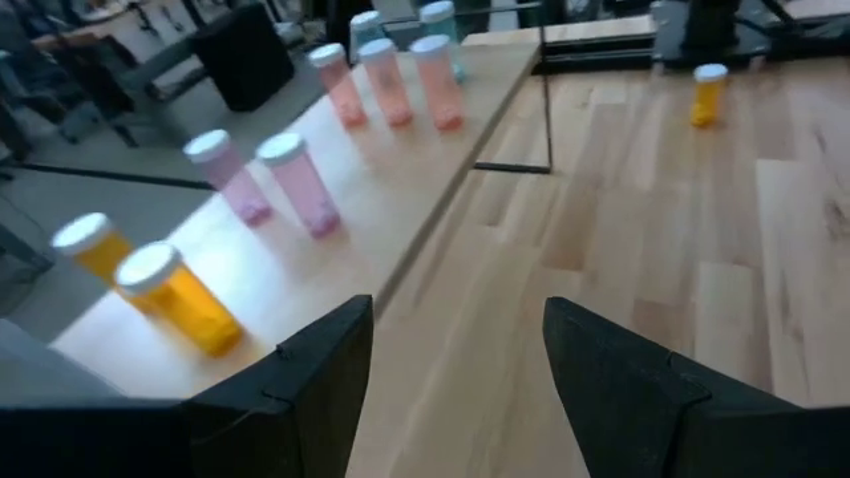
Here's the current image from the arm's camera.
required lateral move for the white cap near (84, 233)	left
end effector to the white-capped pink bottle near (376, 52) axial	24.8 cm
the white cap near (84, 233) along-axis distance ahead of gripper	11.6 cm
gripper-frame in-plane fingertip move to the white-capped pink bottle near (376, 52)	left 4.9 cm and up 7.9 cm
